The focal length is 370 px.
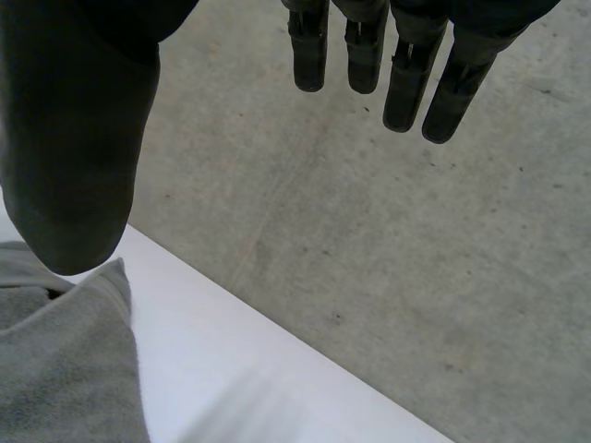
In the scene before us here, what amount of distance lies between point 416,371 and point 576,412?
0.237m

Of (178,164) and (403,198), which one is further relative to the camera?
(178,164)

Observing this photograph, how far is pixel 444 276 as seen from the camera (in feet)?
1.990

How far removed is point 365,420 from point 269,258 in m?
0.315

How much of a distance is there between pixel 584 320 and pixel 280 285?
1.608 ft

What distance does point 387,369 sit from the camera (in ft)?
2.098

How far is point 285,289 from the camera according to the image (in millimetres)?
688

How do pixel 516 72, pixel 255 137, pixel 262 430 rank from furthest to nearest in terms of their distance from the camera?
pixel 255 137 → pixel 516 72 → pixel 262 430

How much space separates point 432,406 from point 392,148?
449mm

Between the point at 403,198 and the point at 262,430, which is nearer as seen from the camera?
the point at 262,430

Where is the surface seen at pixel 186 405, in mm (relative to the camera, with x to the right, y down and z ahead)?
(-135, 238, 458)

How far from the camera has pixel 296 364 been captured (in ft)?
2.014

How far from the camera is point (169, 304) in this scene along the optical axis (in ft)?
1.981

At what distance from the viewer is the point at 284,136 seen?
677 millimetres

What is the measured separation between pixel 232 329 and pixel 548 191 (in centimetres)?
55.4

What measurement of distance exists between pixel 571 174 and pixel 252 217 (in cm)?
52.7

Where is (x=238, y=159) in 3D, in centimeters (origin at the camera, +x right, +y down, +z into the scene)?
(-10.4, -11.5, 70.6)

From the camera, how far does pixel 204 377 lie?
1.668 feet

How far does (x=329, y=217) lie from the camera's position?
65.9 centimetres

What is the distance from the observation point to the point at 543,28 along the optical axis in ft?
1.802

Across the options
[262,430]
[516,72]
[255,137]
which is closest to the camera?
[262,430]

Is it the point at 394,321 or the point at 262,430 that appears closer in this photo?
the point at 262,430

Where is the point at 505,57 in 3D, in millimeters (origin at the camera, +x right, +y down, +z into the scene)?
(334, -252, 564)
